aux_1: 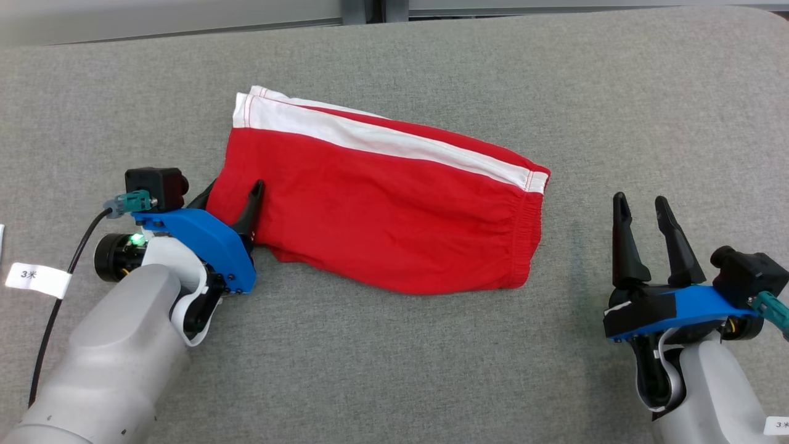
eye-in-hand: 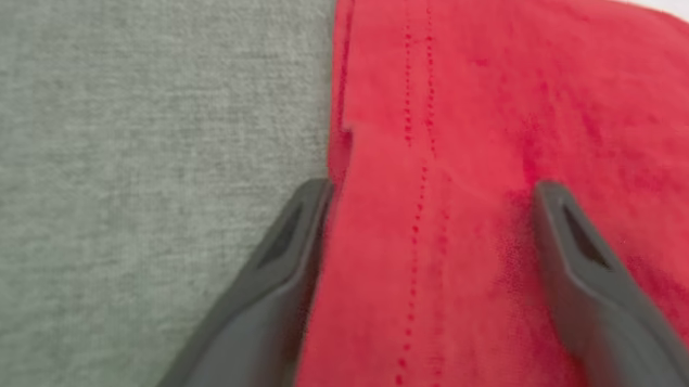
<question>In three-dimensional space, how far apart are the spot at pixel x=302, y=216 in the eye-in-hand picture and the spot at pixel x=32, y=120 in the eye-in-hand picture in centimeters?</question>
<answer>5.8 centimetres</answer>
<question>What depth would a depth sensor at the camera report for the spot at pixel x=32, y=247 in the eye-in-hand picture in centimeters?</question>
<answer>10.1 centimetres</answer>
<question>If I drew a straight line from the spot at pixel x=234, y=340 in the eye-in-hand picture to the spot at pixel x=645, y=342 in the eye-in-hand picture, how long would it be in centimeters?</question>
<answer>5.4 centimetres</answer>
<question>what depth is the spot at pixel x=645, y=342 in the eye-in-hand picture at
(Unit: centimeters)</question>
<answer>6.5 centimetres</answer>
